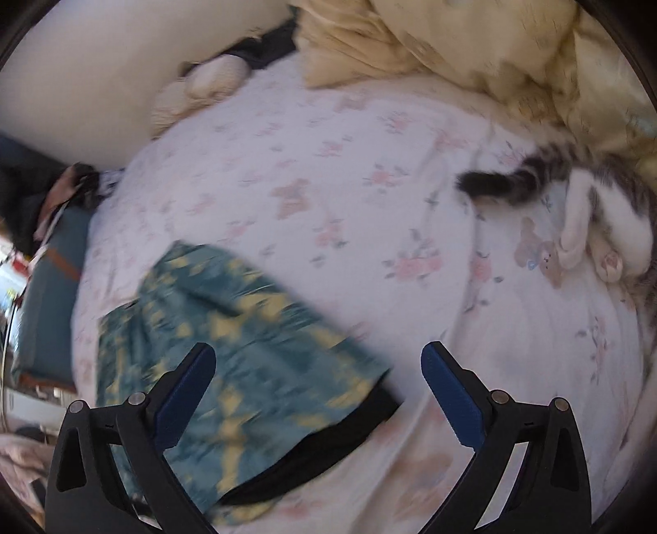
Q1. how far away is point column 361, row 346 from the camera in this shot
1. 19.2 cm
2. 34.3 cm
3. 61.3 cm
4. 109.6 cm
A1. 1. 19.2 cm

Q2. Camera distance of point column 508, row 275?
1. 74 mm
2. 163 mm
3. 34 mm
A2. 2. 163 mm

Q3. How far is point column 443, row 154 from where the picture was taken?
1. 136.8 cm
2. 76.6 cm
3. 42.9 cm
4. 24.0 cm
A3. 4. 24.0 cm

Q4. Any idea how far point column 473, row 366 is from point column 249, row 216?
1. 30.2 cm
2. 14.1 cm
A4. 1. 30.2 cm

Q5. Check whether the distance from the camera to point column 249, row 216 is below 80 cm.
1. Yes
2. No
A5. 1. Yes

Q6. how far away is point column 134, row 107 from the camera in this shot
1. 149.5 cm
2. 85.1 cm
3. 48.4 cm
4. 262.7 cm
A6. 2. 85.1 cm

